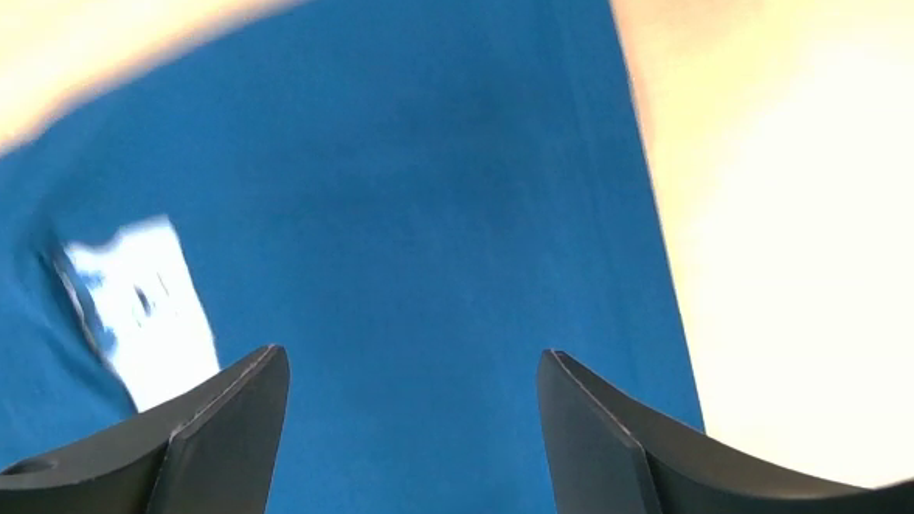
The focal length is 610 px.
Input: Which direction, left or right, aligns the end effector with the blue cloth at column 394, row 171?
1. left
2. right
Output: 1. left
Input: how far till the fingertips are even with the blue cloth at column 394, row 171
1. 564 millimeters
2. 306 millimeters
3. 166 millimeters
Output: 3. 166 millimeters
